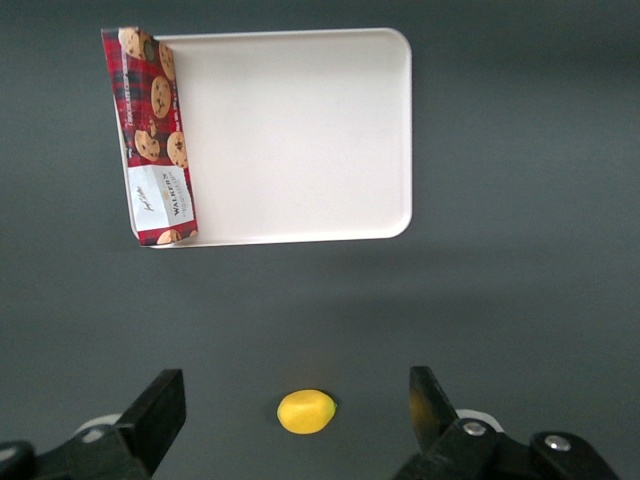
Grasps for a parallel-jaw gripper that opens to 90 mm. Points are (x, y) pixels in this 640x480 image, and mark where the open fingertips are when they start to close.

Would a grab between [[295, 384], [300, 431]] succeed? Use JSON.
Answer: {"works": true}

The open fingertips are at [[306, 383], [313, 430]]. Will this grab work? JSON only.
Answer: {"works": true}

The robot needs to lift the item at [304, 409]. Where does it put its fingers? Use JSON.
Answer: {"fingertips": [[277, 403], [337, 408]]}

